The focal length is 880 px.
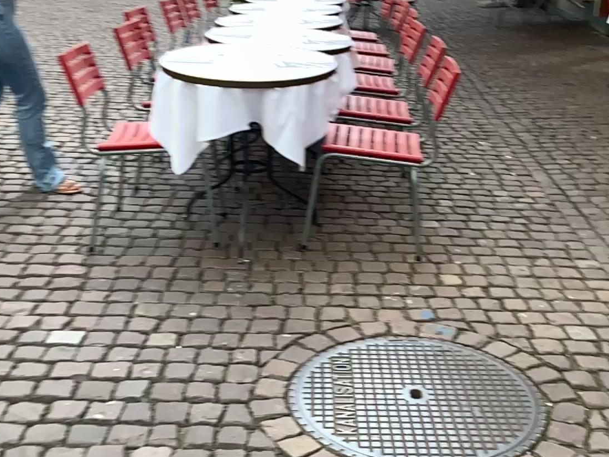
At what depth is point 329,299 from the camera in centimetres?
318

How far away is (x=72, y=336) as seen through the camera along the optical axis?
111 inches

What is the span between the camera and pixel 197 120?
3389mm

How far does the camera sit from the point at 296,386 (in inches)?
101

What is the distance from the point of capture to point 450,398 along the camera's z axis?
2.51 meters

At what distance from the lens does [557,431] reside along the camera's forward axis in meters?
2.37

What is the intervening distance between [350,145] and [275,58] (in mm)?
459

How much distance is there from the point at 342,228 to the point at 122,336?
4.47 feet

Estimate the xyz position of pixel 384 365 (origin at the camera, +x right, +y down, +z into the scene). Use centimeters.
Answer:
(24, 42, 270)

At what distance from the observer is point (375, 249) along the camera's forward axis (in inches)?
145

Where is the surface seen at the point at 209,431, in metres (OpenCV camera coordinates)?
(-0.25, 0.53, 2.33)

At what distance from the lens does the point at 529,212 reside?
419 centimetres

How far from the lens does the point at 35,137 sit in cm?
413

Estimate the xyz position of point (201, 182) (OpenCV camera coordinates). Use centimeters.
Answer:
(-49, -22, 423)

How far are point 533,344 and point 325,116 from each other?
1.26 metres
